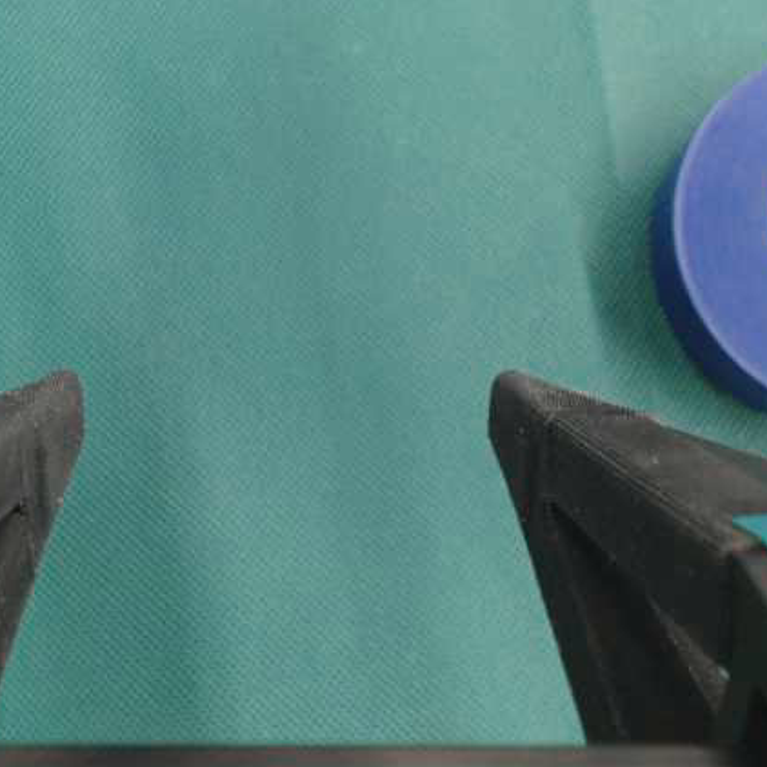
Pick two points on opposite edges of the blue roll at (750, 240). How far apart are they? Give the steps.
Actual size ≈ 6.4 cm
Edges: (750, 77), (750, 404)
Apparent size = 404 - 77 = 327 px
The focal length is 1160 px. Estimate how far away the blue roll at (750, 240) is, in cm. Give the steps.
Depth = focal length × actual size / apparent size = 1160 × 6.4 / 327 = 22.7 cm
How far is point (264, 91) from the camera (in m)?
0.25
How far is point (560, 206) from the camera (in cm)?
24.1
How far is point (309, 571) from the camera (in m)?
0.23
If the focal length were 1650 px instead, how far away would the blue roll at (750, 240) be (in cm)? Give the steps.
Depth = focal length × actual size / apparent size = 1650 × 6.4 / 327 = 32.3 cm
